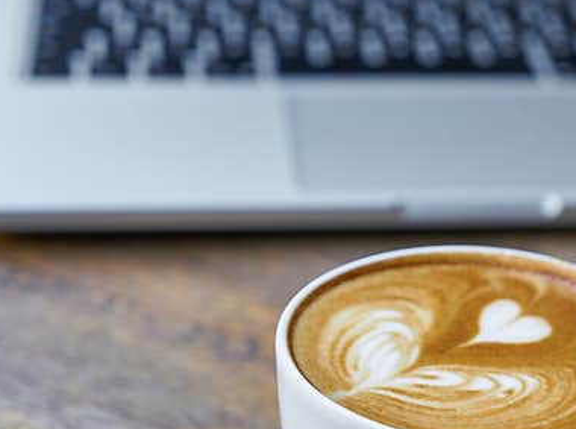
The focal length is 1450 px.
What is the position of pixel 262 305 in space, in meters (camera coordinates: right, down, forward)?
(-0.01, 0.04, 0.59)

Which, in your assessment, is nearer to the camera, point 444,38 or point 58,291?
point 58,291

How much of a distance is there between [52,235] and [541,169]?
0.22 m

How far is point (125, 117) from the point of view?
67 cm

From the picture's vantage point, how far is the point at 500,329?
43cm

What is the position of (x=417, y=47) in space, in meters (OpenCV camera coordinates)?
(0.07, -0.08, 0.73)

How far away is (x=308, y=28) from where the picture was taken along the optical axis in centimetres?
75

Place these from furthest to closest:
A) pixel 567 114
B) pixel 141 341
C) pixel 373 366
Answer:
1. pixel 567 114
2. pixel 141 341
3. pixel 373 366

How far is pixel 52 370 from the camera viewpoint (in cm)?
54

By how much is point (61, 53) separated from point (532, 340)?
36 centimetres

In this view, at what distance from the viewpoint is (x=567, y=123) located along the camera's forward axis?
0.67 metres

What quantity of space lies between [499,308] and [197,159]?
0.77ft

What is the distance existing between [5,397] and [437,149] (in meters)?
0.23

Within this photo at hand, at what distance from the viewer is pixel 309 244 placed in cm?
63

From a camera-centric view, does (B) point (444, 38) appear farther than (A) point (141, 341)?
Yes

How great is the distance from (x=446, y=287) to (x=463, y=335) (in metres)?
0.03

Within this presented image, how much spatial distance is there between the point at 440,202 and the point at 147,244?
127mm

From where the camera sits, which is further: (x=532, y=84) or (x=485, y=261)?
(x=532, y=84)

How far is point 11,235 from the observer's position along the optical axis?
63 cm

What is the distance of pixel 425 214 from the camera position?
626 millimetres

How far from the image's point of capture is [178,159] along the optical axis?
643mm

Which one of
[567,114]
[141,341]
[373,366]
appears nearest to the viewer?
[373,366]

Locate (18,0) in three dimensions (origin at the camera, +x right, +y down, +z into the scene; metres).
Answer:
(-0.14, -0.11, 0.76)
